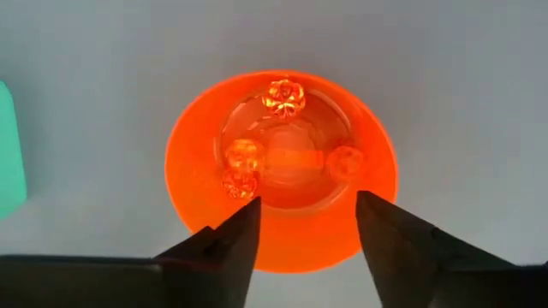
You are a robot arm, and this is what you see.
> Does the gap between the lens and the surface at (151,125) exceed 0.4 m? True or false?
false
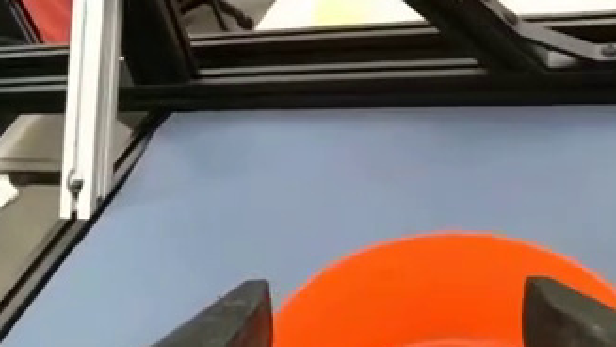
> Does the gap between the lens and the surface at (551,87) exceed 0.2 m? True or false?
true
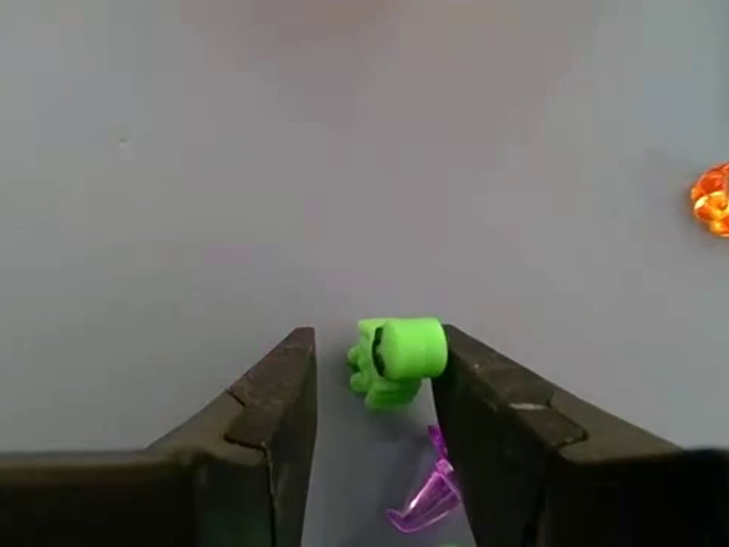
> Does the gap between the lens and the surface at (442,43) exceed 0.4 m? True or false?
false
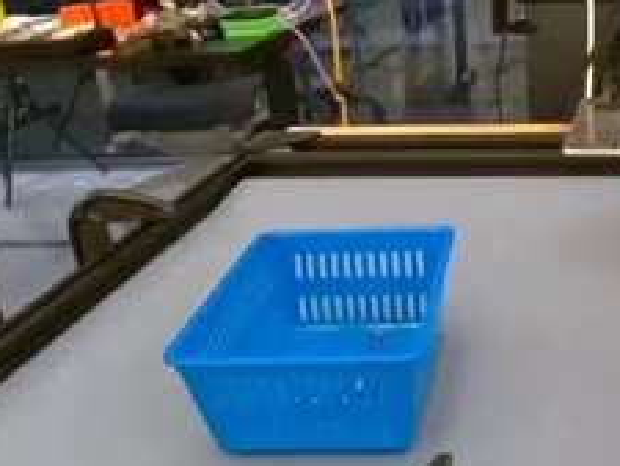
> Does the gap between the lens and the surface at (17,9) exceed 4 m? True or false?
false
